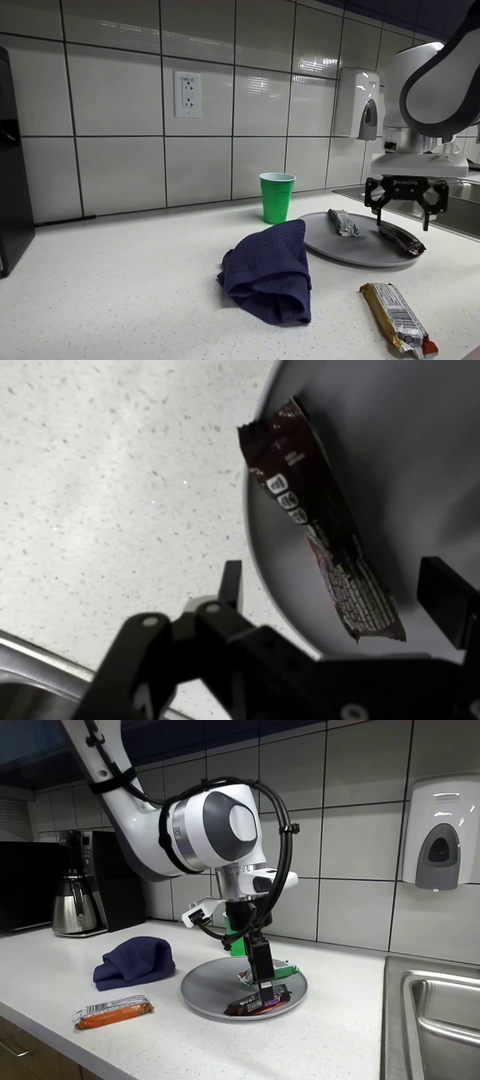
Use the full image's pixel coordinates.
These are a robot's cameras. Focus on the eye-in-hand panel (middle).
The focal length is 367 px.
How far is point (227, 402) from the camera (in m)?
0.171
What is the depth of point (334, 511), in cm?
16.4
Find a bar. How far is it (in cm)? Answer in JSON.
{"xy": [320, 493], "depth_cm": 16.1}
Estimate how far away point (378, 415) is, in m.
0.166
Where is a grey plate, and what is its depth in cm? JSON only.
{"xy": [420, 459], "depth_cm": 17.4}
